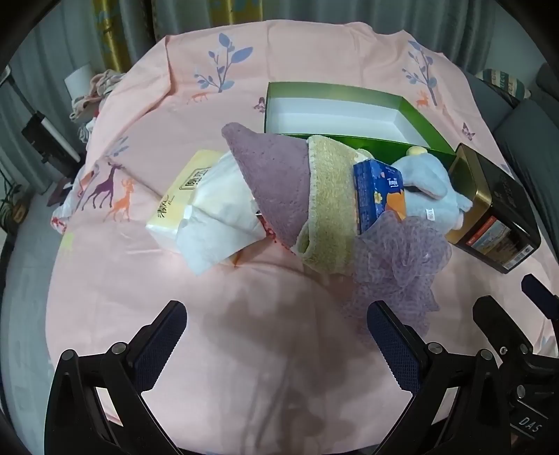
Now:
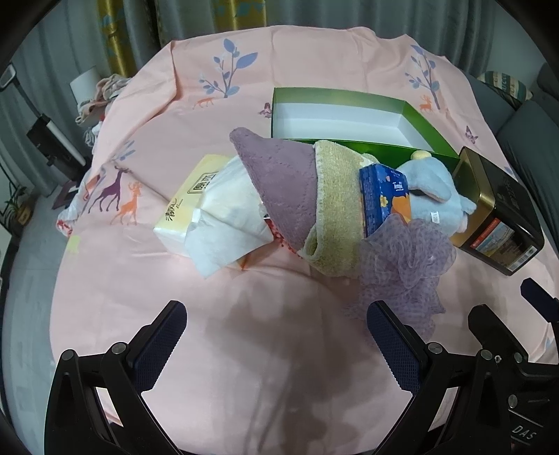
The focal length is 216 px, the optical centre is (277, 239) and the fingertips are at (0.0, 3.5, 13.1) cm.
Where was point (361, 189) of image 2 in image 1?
[354, 185]
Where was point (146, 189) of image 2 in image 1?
[139, 186]
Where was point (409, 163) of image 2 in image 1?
[405, 159]
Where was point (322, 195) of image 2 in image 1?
[315, 191]
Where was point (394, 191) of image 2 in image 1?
[388, 187]
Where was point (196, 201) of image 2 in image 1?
[188, 198]
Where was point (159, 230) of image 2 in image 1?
[151, 227]
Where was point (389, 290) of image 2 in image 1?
[383, 288]
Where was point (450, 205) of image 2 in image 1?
[446, 202]
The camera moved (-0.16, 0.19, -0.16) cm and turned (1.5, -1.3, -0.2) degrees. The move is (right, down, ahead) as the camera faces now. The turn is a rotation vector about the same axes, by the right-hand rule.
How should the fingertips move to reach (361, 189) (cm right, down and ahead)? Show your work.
In image 1: (354, 185)
Lens distortion: small
Without the rotation = (354, 185) rotated by (-1.5, 1.3, 0.2) degrees = (359, 191)
Disparity in x = 359 - 361 = -2 px, too small to triangulate
Depth by eye: about 17.6 cm
Right of the camera: about 7.3 cm
Down from the camera: about -4.3 cm
From the fingertips = (right, down, depth) - fingertips = (7.3, -4.3, 17.6) - (0.0, 3.5, 13.1) = (7.3, -7.8, 4.5) cm
If I closed now, would that point be between the fingertips? no
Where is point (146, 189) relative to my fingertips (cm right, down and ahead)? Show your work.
In image 1: (139, 186)
Lens distortion: too large to triangulate
Depth by eye: about 26.0 cm
Right of the camera: about -18.6 cm
Down from the camera: about -7.0 cm
From the fingertips = (right, down, depth) - fingertips = (-18.6, -7.0, 26.0) - (0.0, 3.5, 13.1) = (-18.6, -10.5, 12.9) cm
If I closed now, would that point be between the fingertips? no
